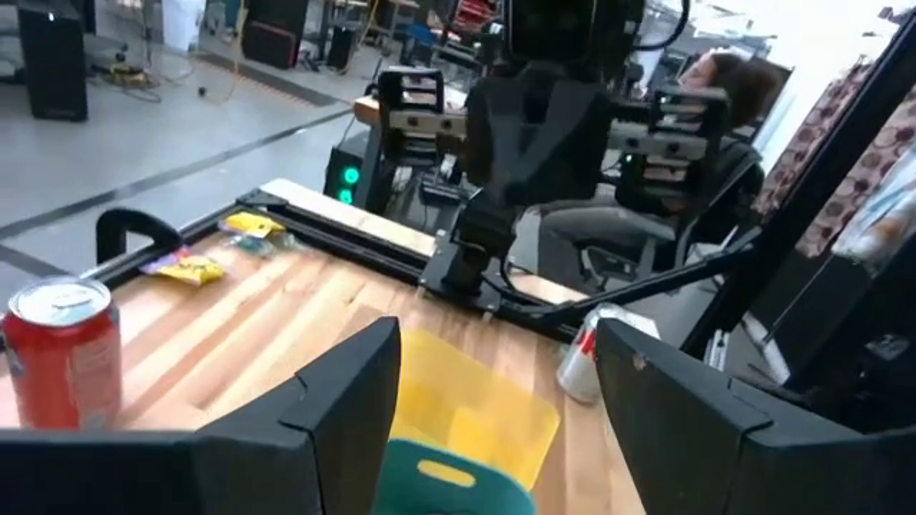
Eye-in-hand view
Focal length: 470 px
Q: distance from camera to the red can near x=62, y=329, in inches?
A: 12.4 inches
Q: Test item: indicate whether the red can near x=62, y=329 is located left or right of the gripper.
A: Left
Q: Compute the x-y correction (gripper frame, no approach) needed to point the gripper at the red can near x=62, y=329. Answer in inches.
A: 11.2 inches to the left; 3.8 inches down
